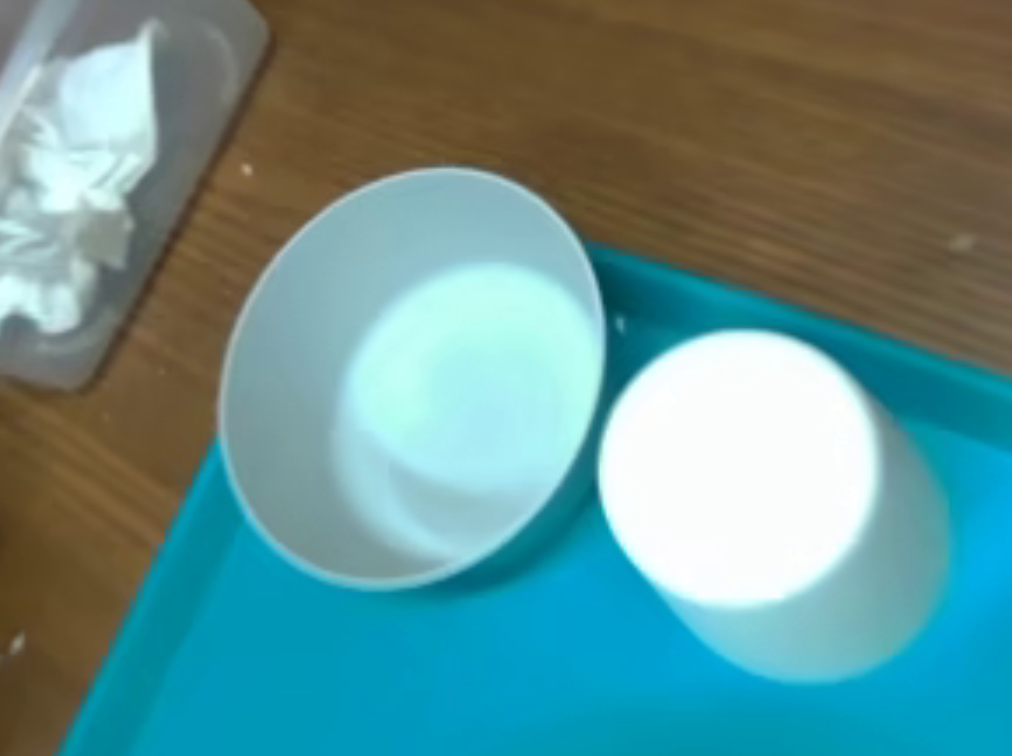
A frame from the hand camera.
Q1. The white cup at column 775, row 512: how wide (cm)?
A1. 5.6 cm

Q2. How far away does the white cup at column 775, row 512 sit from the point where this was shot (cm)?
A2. 21.9 cm

